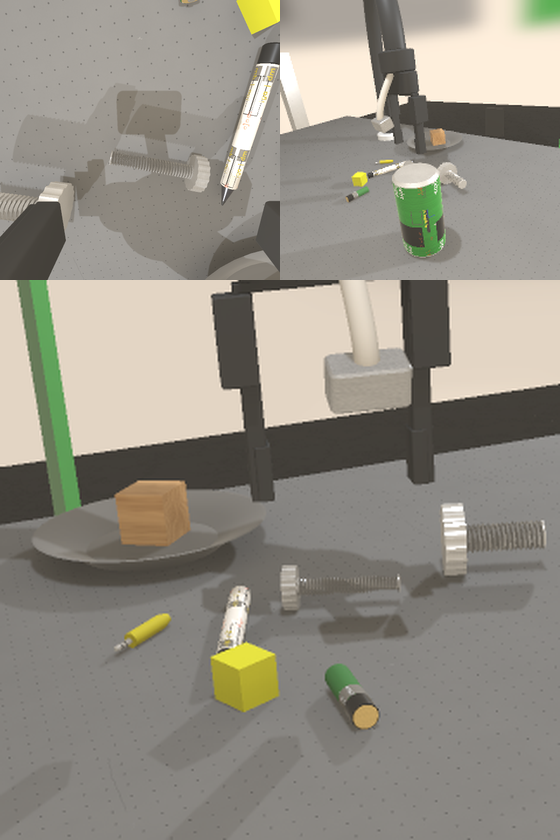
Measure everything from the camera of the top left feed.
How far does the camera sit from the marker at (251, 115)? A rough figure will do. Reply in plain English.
As far as I can tell, the marker at (251, 115) is 5 inches from the camera.

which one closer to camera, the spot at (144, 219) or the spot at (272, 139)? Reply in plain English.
Weighing the spot at (144, 219) against the spot at (272, 139) for camera distance, the nearer is the spot at (272, 139).

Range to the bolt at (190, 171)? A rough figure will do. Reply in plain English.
In camera coordinates, the bolt at (190, 171) has a depth of 5 inches.

